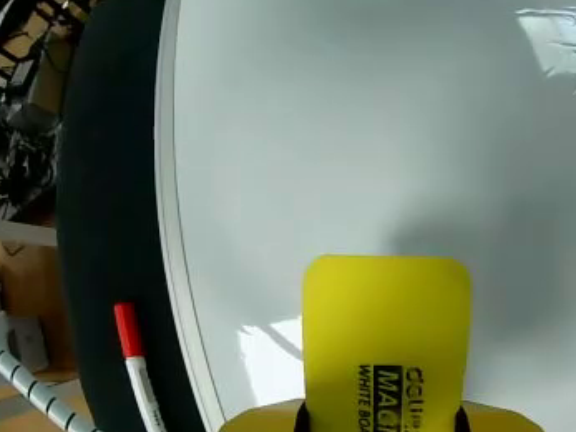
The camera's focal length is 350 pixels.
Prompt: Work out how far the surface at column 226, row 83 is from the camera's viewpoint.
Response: Approximately 231 mm

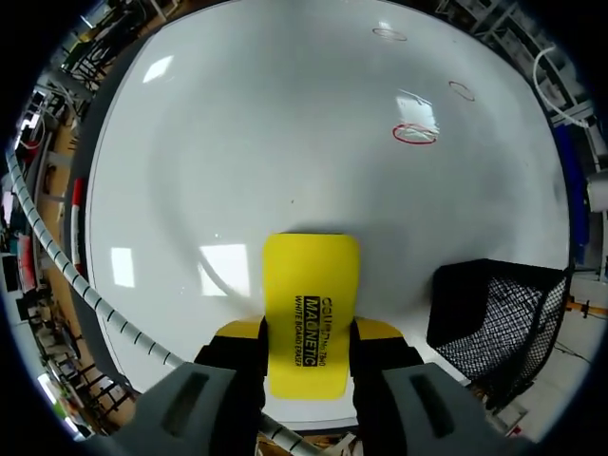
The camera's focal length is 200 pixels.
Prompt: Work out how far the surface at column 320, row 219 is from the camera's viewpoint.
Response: Approximately 129 mm

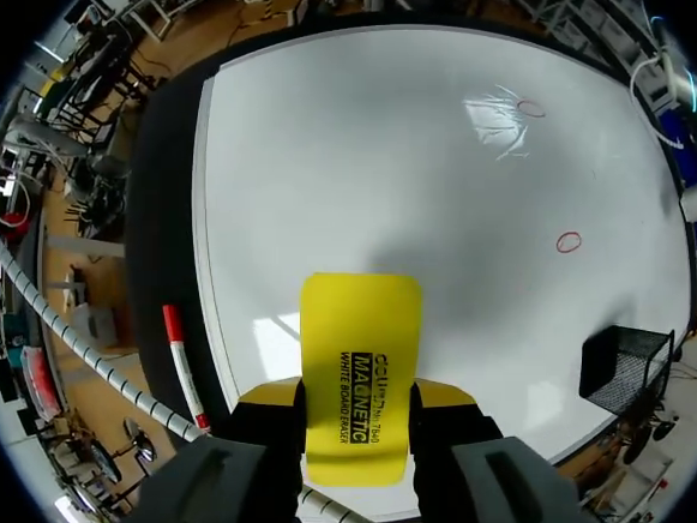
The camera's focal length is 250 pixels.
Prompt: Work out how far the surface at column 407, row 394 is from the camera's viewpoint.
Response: Approximately 88 mm

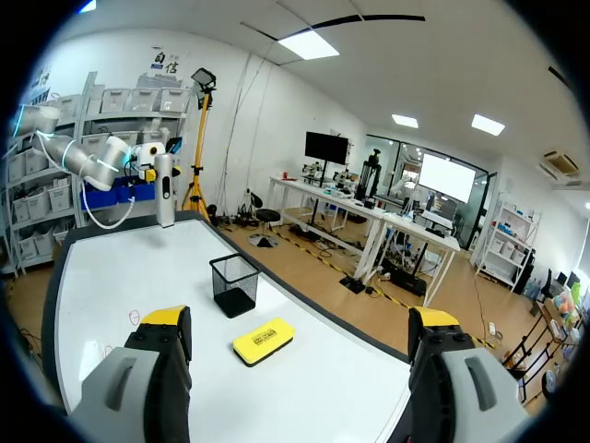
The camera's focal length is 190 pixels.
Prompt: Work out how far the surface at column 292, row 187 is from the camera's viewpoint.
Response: Approximately 2318 mm

